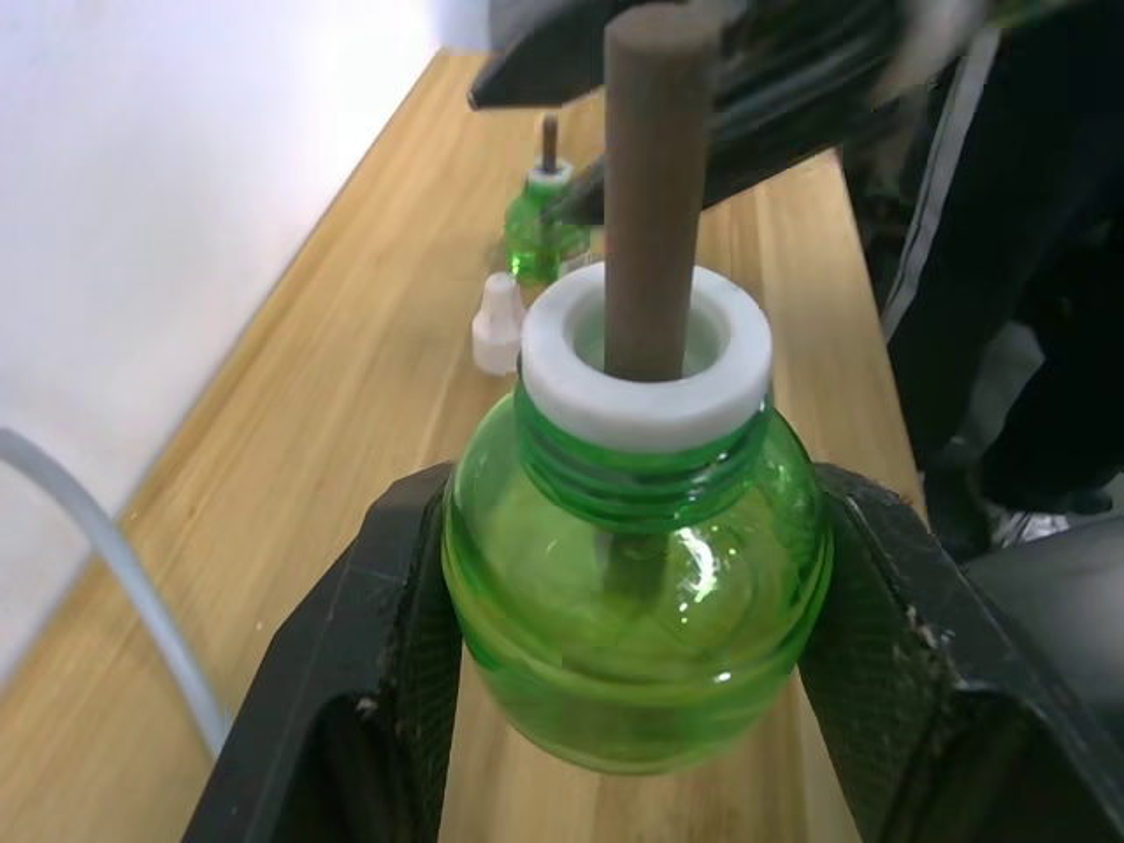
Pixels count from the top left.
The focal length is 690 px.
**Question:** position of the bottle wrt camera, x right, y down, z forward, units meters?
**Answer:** (0.008, 0.012, 0.065)

